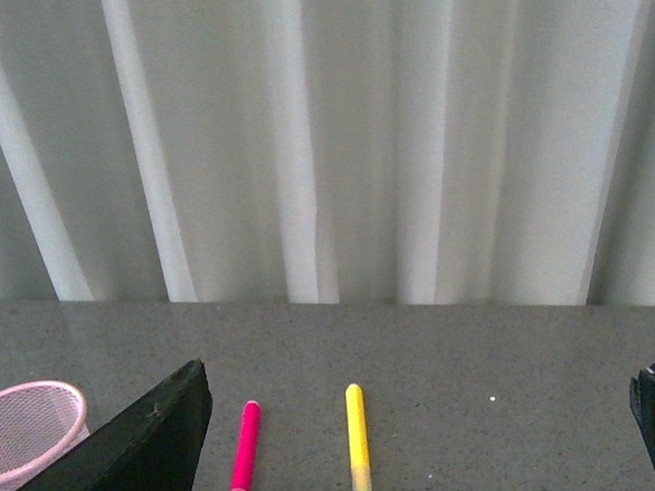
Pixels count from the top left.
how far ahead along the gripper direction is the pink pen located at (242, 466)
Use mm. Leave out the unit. 202
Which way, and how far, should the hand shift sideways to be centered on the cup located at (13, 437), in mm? left 278
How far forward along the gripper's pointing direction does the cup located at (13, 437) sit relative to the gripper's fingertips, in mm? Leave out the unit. 192
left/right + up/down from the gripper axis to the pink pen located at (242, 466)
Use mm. left 113, down 284
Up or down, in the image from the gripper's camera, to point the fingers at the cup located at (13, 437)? down
